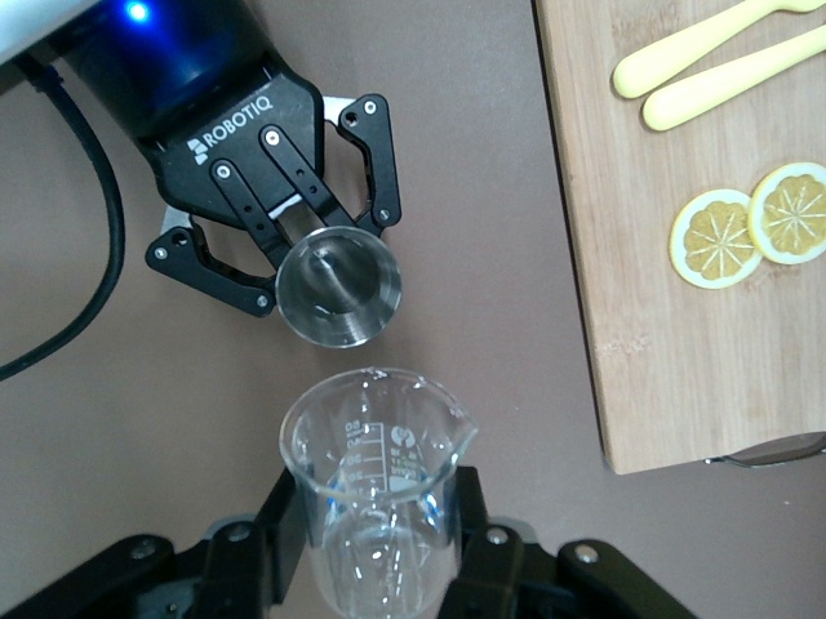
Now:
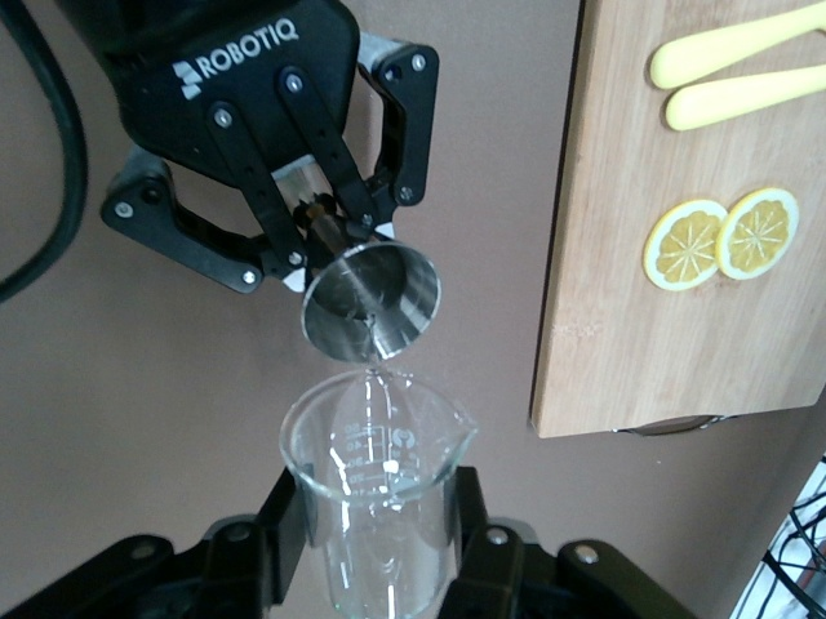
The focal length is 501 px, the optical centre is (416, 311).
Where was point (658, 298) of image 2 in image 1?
[705, 299]
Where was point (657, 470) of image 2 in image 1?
[788, 512]
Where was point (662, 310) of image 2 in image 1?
[714, 311]
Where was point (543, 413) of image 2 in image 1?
[613, 445]
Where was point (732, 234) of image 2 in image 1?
[763, 217]
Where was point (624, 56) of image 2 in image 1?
[586, 80]
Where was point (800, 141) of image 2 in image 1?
[808, 111]
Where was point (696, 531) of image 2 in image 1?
out of view
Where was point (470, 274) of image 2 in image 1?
[500, 307]
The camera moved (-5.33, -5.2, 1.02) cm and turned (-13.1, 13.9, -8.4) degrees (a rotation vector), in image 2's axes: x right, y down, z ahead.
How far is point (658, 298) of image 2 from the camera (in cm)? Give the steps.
Match in image 1: (705, 299)
Lens distortion: small
With the camera's turn undone = (705, 299) rotated by (13.1, -13.9, 8.4) degrees = (572, 220)
Parallax in x = 572 - 658 = -86 px
Pixels from centre = 572 - 416 = 156 px
Depth = (focal length * move right - pixels from centre * move ahead) / parallax = (501 * (-5.33) - 156 * 1.02) / (-86) = (-2670.33 - 159.12) / (-86) = -2829.45 / (-86) = 32.9 cm
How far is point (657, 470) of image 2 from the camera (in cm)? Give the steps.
Match in image 1: (788, 512)
Lens distortion: small
With the camera's turn undone = (788, 512) rotated by (13.1, -13.9, 8.4) degrees = (591, 406)
Parallax in x = 591 - 657 = -66 px
Pixels from centre = 591 - 416 = 175 px
Depth = (focal length * move right - pixels from centre * move ahead) / parallax = (501 * (-5.33) - 175 * 1.02) / (-66) = (-2670.33 - 178.5) / (-66) = -2848.83 / (-66) = 43.2 cm
